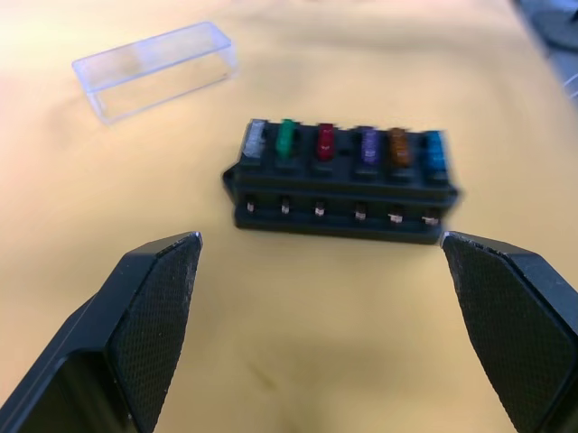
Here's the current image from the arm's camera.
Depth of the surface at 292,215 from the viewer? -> Approximately 161 mm.
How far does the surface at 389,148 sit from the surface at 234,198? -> 72 mm
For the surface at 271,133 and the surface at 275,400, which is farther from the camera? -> The surface at 271,133, I'd say.
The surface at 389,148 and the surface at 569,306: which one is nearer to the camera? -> The closer one is the surface at 569,306.
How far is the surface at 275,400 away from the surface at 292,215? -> Somewhere around 75 mm.
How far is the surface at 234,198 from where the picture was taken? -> It's about 161 mm away.
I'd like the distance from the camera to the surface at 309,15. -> I'd estimate 299 mm.
